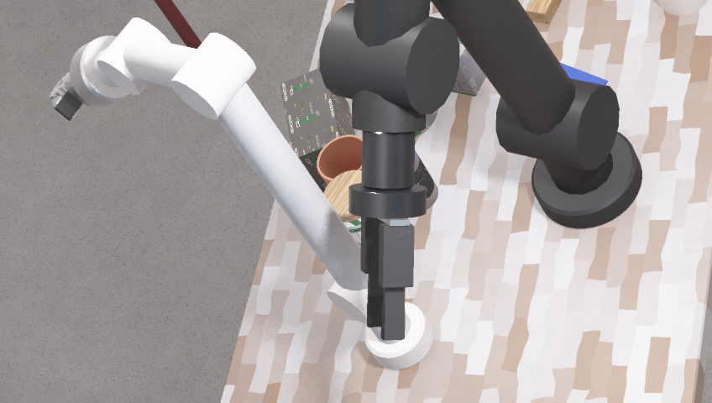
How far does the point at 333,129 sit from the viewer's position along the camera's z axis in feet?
7.77

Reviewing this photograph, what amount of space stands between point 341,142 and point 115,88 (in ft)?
1.08

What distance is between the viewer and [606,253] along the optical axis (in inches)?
87.18

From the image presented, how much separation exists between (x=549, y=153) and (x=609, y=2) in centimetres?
35.3

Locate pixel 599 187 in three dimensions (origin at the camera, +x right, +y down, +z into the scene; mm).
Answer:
(280, -16, 2226)

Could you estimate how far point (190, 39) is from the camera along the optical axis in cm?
374.4

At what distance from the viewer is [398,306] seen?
1.94m

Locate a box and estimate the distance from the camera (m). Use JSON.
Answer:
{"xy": [314, 118], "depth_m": 2.390}

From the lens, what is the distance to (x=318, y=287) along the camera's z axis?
7.693 ft

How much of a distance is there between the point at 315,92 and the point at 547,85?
42.9cm

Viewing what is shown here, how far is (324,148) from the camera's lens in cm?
234.6

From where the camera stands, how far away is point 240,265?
3491mm

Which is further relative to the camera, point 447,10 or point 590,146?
point 590,146

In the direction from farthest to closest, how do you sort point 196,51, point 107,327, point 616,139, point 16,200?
point 16,200 > point 107,327 > point 616,139 > point 196,51

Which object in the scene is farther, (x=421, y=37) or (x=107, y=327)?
(x=107, y=327)

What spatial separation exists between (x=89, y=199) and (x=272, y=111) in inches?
15.54

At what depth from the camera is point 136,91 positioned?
207.3 centimetres

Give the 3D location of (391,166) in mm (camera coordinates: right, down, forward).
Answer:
(35, -34, 1922)
